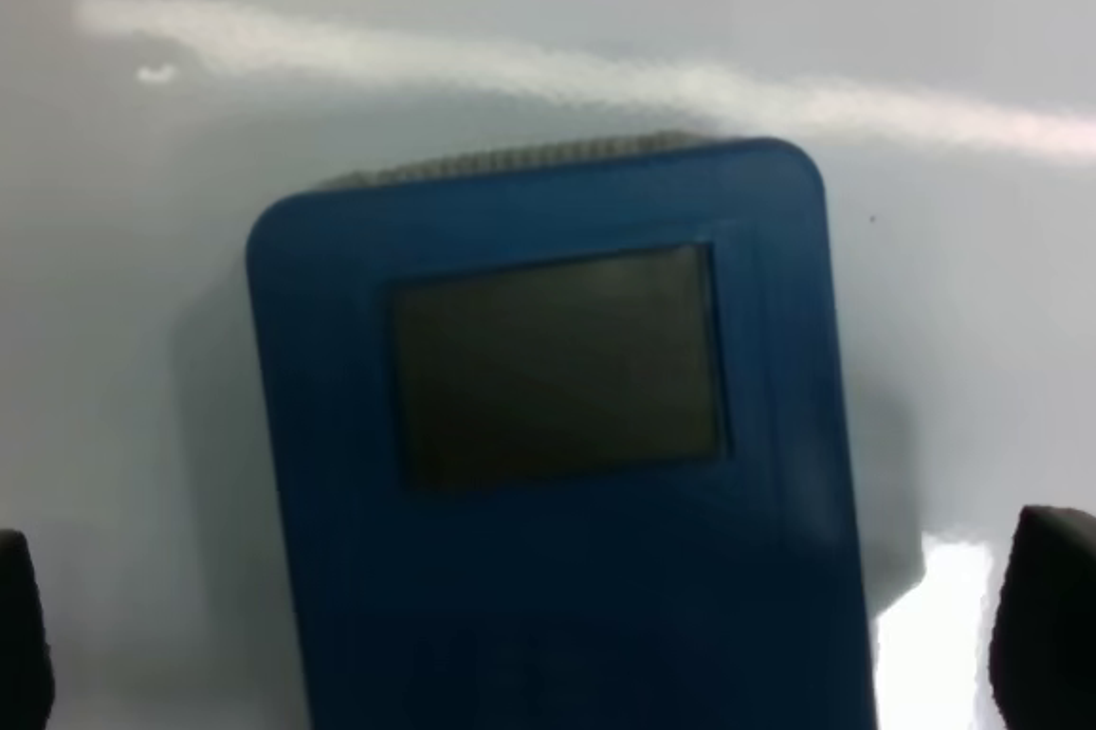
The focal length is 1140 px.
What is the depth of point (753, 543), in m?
0.11
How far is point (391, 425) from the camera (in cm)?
10.7
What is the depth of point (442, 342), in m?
0.11
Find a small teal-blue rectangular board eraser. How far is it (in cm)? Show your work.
Location: (554, 382)
Opposite edges: (283, 519), (849, 463)
Apparent span = √((849 − 283)² + (519 − 463)²) = 569 px
True span ≈ 5.4 cm
Depth = focal length × true span ÷ apparent span = 1140 × 5.4 ÷ 569 = 10.8 cm
